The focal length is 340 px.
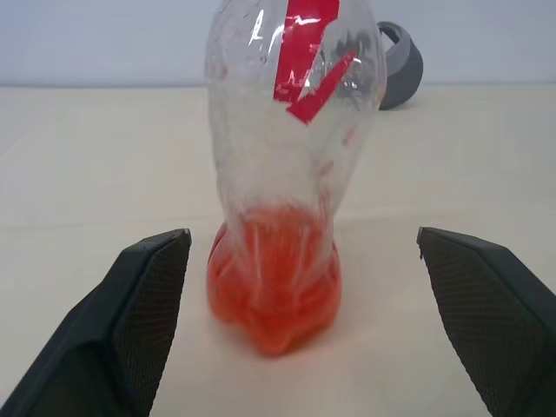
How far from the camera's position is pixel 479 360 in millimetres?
73

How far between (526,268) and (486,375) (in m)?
0.024

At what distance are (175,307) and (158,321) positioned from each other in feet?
0.045

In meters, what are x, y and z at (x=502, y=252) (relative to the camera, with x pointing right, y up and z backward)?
(0.049, -0.009, -0.074)

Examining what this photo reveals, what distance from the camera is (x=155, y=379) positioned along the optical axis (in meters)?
0.073

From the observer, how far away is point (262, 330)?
0.133 metres

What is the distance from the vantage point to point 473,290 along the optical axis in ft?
0.249

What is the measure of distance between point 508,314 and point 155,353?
7.2cm

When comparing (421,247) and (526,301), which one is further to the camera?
(421,247)

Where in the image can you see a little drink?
[274, 292]

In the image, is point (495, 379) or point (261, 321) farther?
point (261, 321)

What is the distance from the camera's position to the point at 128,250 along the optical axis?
78 millimetres

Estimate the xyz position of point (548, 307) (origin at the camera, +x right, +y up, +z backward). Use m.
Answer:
(0.049, -0.018, -0.061)

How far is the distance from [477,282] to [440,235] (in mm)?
18

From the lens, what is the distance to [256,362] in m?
0.132

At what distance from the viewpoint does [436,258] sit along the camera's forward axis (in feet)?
0.303

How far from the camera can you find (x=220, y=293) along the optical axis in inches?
5.51
